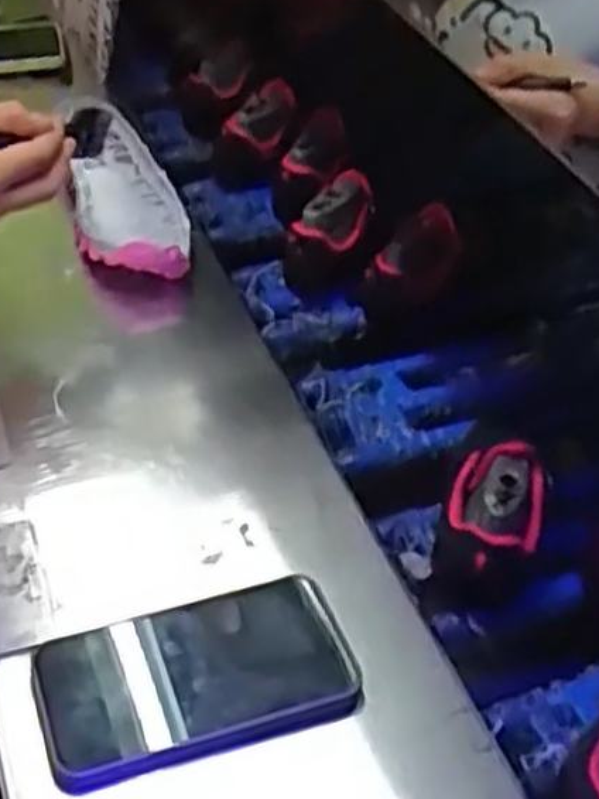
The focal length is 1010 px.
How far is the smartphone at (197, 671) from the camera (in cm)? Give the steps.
Edges: (39, 725), (343, 637)
Physical size parallel to the image plane ≈ 16.3 cm
Apparent size = √((343 - 39)² + (725 - 637)²) = 316 px
Distance from the camera = focal length × physical size / apparent size = 1010 × 16.3 / 316 = 52.1 cm
